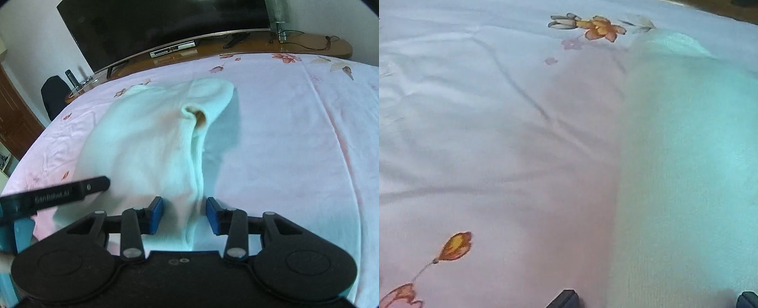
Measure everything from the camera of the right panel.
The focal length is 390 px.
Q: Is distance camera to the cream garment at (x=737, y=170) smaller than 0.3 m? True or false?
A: true
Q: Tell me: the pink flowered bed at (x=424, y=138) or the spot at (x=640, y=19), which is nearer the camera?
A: the pink flowered bed at (x=424, y=138)
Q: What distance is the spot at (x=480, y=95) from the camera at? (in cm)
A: 26.1 cm
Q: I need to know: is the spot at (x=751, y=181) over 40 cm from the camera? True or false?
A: false
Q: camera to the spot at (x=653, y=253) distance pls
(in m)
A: 0.133 m
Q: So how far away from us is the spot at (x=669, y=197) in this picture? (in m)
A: 0.149 m
